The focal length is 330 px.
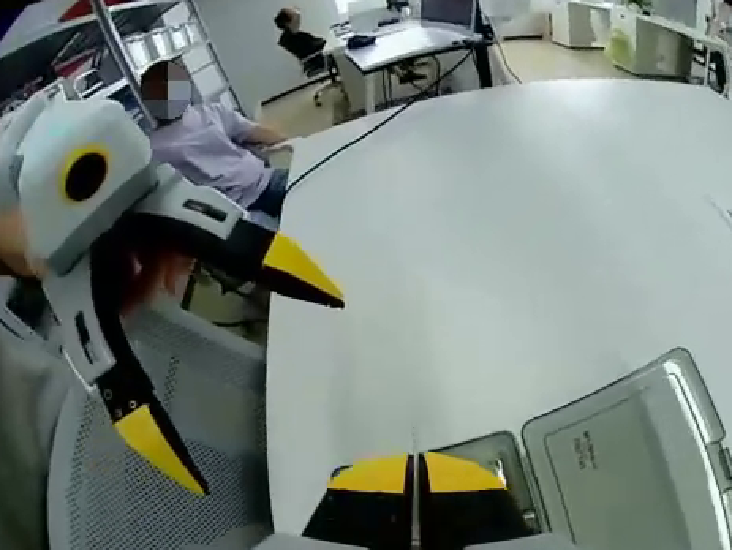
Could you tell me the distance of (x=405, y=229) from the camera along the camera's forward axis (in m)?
0.373

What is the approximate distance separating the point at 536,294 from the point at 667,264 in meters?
0.158

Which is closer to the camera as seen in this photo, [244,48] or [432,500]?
[432,500]

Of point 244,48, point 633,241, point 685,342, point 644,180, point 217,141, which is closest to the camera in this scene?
point 685,342

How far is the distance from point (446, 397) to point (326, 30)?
428.1 centimetres

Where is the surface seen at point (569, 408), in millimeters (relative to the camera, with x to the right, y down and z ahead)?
(118, 77, 157)

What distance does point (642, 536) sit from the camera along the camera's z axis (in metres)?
0.088

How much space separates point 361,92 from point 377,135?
2226mm

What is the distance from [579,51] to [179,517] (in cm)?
496.1

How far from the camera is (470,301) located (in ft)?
0.940

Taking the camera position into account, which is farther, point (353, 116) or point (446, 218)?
point (353, 116)

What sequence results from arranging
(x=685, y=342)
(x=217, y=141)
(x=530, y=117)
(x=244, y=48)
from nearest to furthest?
1. (x=685, y=342)
2. (x=530, y=117)
3. (x=217, y=141)
4. (x=244, y=48)

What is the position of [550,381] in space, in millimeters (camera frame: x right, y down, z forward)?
(140, 80, 215)

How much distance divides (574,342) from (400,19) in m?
2.649

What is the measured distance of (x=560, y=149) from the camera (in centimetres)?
39.8

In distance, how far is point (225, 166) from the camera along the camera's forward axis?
1.079m

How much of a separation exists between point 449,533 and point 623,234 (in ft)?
1.151

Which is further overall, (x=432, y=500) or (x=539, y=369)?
(x=539, y=369)

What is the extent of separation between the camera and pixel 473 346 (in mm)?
257

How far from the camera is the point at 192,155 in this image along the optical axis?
3.318 feet

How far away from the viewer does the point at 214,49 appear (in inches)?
97.68

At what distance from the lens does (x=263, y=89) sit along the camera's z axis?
12.523 feet

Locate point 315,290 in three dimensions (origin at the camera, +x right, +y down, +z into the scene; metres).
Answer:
(-0.026, 0.007, 0.170)
